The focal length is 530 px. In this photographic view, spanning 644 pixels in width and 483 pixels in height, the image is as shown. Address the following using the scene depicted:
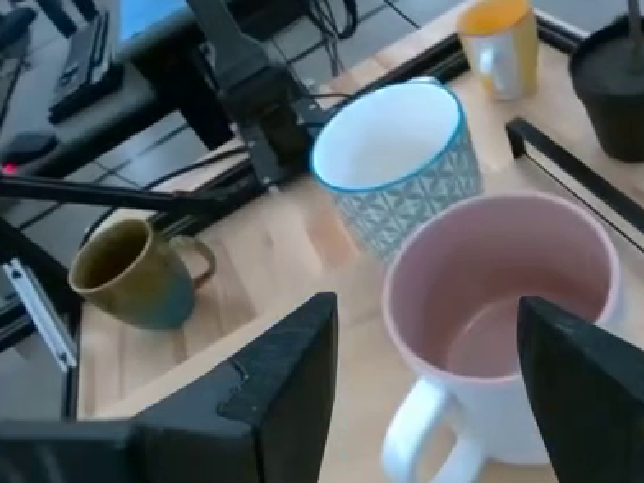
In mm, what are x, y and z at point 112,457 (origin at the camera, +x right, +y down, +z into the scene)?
(-13, 14, 37)

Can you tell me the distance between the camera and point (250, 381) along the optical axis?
71 millimetres

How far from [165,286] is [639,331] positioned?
47.3cm

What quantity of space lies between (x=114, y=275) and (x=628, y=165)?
1.865ft

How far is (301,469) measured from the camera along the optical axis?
0.078 meters

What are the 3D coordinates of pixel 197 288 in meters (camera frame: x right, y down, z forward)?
(-0.147, 0.056, 0.664)

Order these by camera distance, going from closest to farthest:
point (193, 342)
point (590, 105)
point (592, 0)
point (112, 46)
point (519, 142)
1. point (519, 142)
2. point (590, 105)
3. point (193, 342)
4. point (112, 46)
5. point (592, 0)

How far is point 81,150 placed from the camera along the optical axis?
1.044 meters

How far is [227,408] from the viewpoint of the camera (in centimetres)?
6.4

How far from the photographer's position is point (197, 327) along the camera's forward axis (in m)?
0.623

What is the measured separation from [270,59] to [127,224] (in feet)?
0.826

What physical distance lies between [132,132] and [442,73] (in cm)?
62.6

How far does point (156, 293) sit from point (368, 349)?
330mm

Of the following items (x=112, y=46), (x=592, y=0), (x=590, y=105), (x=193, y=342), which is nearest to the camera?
(x=590, y=105)

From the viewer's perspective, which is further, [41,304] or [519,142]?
[41,304]

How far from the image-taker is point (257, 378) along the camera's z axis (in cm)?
7.2

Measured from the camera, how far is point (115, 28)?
1.127 meters

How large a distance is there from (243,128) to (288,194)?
0.330 feet

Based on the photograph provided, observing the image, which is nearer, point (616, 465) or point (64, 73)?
point (616, 465)

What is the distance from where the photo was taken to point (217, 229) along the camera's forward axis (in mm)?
730

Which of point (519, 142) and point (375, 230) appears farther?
point (519, 142)

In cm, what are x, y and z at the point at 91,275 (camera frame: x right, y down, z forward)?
(-25.3, 3.7, 62.2)

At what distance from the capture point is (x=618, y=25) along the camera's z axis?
52.1 centimetres
